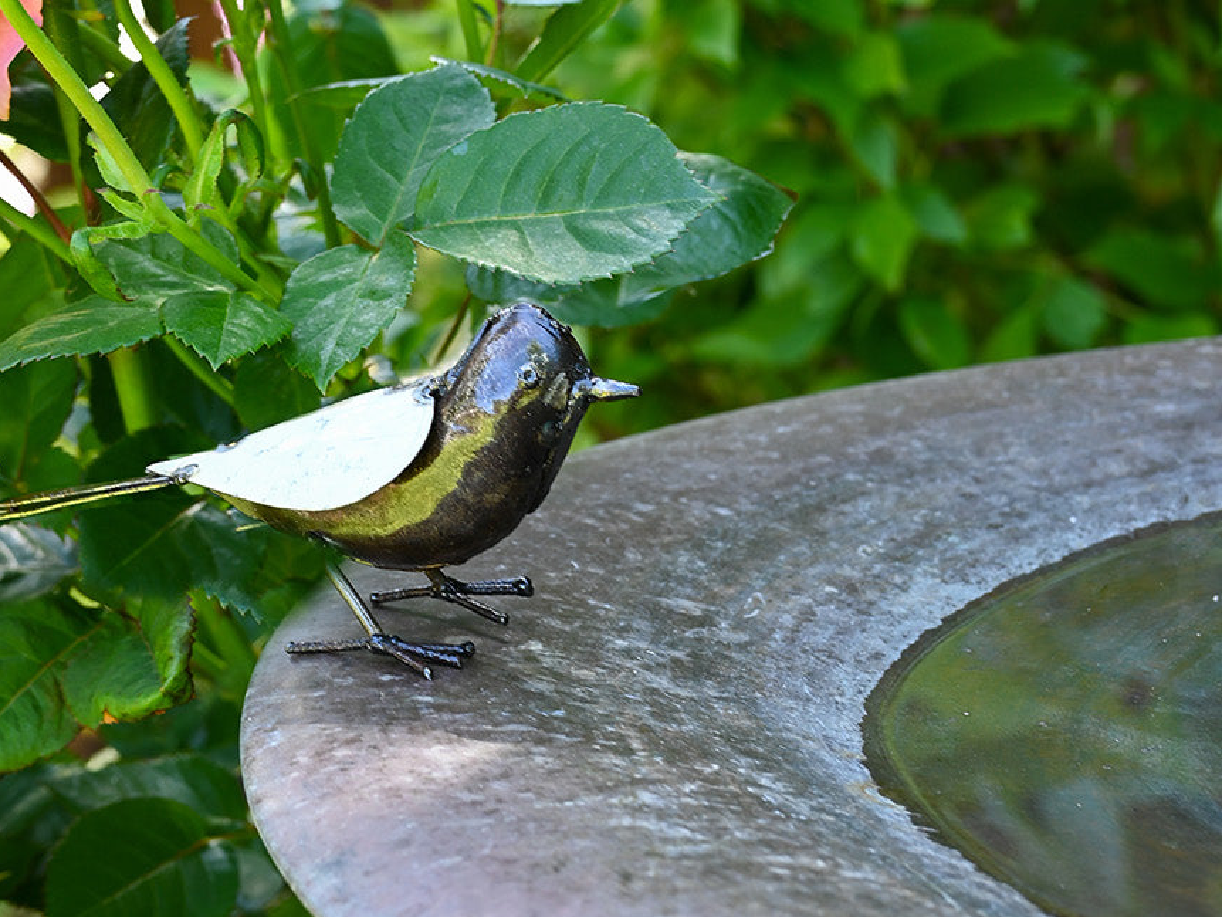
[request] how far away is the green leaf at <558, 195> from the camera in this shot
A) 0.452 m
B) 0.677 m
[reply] B)
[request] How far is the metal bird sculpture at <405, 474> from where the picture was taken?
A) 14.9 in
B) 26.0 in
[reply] B)
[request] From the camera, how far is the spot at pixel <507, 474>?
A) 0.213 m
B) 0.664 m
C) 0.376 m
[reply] B)
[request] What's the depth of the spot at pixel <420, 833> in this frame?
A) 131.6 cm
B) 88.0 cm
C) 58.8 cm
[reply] C)
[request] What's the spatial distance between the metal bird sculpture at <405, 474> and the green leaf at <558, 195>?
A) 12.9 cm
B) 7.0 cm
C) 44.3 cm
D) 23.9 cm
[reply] B)
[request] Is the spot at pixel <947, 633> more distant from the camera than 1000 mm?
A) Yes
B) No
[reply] B)
